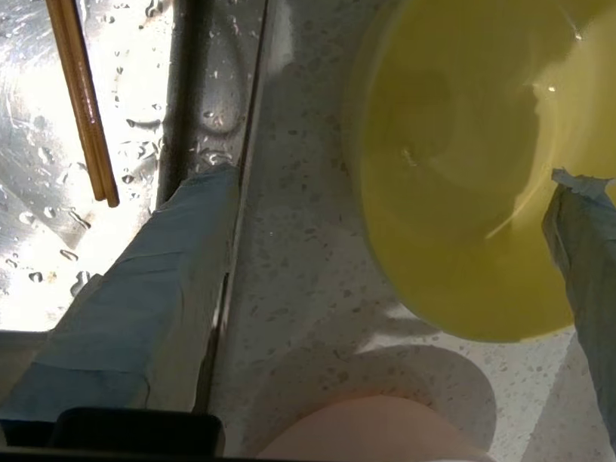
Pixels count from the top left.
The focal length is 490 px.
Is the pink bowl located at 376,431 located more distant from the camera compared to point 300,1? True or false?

True

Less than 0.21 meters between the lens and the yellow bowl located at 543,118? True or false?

True

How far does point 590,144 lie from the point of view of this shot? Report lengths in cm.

About 16.0 centimeters

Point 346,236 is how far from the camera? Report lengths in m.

About 0.173 meters

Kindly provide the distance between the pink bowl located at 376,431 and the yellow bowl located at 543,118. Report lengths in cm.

About 12.7 centimeters

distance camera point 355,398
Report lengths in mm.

About 200 millimeters

